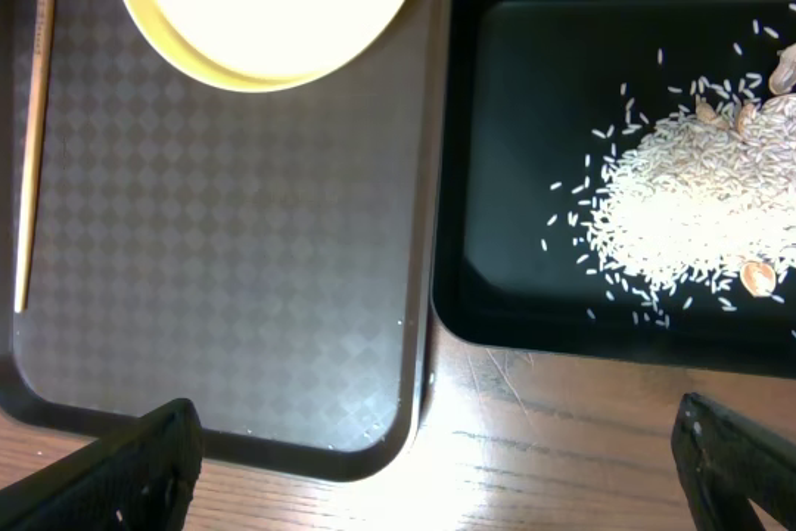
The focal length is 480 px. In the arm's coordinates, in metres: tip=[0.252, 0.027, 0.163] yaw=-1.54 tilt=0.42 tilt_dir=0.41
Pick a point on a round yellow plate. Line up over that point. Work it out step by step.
Round yellow plate: at (246, 44)
Where the gripper would land: (480, 315)
Error right in the image ≈ -0.135 m
Error up in the image ≈ 0.154 m
Image right, in the arm's axes = (cos(yaw), sin(yaw)) = (cos(-1.54), sin(-1.54)) = (0.031, -1.000)
Image up, in the arm's axes = (-sin(yaw), cos(yaw)) = (1.000, 0.031)
Move = error right · image right + error up · image up = -0.135 · (0.031, -1.000) + 0.154 · (1.000, 0.031) = (0.150, 0.140) m
New position = tip + move = (0.252, 0.027) + (0.150, 0.140) = (0.402, 0.167) m
Distance to move = √(0.150² + 0.140²) = 0.205 m
Lined up to begin with (within 0.02 m)? 0.205 ≥ 0.02, so no
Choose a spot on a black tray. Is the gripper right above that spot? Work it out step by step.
Black tray: at (544, 58)
Where the gripper would land: (480, 315)
Error right in the image ≈ 0.033 m
Error up in the image ≈ 0.138 m
Image right, in the arm's axes = (cos(yaw), sin(yaw)) = (cos(-1.54), sin(-1.54)) = (0.031, -1.000)
Image up, in the arm's axes = (-sin(yaw), cos(yaw)) = (1.000, 0.031)
Move = error right · image right + error up · image up = 0.033 · (0.031, -1.000) + 0.138 · (1.000, 0.031) = (0.139, -0.029) m
New position = tip + move = (0.252, 0.027) + (0.139, -0.029) = (0.391, -0.002) m
Distance to move = √(0.139² + (-0.029)²) = 0.142 m
Lined up (within 0.02 m)? 0.142 ≥ 0.02, so no
